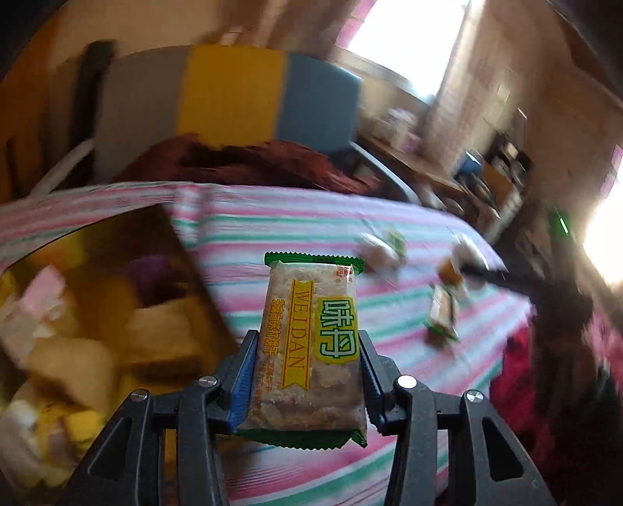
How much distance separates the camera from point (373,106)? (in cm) It's roughly 113.2 centimeters from the lens.
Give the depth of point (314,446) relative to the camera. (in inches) The camera is 3.4 inches from point (314,446).
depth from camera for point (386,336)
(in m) About 0.276 meters.
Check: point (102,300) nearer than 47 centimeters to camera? yes
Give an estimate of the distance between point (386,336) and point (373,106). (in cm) That's roughly 139.6 centimeters.
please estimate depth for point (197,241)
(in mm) 305 millimeters, roughly.
